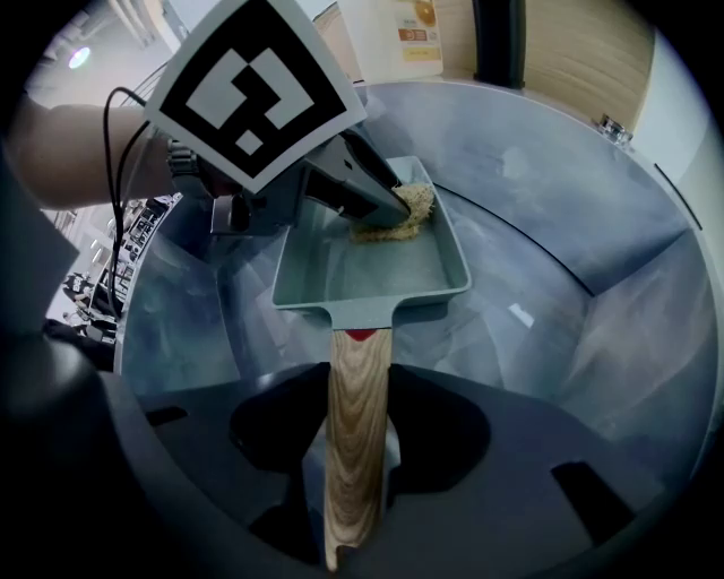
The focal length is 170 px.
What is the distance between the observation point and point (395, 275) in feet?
0.532

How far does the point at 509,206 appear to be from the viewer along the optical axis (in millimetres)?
140

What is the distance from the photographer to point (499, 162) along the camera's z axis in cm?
11.6

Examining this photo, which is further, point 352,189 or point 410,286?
point 410,286

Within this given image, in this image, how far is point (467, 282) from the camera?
0.109m

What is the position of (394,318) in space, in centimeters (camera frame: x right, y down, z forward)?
(2.8, 2.9, 14.7)

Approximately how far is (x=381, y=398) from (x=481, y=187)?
0.736 feet

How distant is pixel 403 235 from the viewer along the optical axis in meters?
0.176

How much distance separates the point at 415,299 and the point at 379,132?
0.252 m

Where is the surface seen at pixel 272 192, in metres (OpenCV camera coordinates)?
(-0.047, -0.048, 0.077)

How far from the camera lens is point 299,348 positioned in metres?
0.151

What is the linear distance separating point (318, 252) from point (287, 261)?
0.143 feet

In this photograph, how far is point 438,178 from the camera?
0.194 meters

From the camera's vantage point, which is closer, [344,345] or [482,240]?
[344,345]

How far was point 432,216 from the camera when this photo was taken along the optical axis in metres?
0.169

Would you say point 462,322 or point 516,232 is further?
point 516,232

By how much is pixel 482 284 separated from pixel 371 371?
126mm
